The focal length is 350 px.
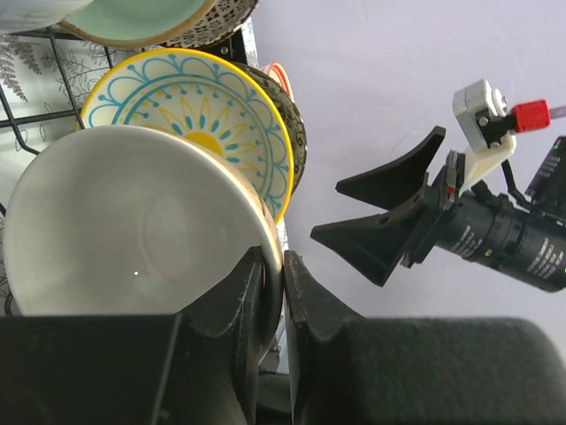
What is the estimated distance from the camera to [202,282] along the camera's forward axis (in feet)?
0.566

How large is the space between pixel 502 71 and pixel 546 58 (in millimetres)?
50

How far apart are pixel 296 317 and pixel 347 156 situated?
516 millimetres

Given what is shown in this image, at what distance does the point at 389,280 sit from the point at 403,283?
25 millimetres

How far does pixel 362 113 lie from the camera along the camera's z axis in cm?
53.6

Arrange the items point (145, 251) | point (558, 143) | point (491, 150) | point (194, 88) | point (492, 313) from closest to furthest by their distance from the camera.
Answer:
point (145, 251), point (194, 88), point (491, 150), point (558, 143), point (492, 313)

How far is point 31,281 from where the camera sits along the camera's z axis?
5.90 inches

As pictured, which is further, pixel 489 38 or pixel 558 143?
pixel 489 38

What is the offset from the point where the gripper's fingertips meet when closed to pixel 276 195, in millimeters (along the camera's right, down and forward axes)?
(2, -30, 53)

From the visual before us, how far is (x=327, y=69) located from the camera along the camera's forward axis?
1.721 ft

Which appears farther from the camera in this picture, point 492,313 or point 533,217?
point 492,313

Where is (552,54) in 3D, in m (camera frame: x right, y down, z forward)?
(0.359, -0.209, 0.446)

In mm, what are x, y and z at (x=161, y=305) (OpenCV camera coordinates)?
(-56, 44, 170)

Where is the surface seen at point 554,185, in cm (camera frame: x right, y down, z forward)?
(21.5, -2.3, 26.4)

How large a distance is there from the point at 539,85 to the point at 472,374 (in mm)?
579

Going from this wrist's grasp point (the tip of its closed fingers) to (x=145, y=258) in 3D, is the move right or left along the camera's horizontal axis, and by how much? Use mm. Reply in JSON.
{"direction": "left", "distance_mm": 64}

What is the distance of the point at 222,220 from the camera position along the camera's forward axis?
16.0cm

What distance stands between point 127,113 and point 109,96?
19mm

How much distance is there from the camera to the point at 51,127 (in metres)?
0.192

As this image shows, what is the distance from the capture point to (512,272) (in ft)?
0.939

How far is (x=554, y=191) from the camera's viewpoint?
0.264 m

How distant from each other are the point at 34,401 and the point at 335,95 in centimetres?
55.7

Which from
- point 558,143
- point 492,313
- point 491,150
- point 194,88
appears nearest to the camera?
point 194,88

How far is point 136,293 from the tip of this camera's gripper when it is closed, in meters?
0.074

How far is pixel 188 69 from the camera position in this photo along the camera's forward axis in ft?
0.599

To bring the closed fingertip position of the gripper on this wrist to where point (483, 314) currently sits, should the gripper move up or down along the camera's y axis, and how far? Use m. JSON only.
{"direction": "down", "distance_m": 0.156}

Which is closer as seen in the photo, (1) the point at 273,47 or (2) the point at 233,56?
(2) the point at 233,56
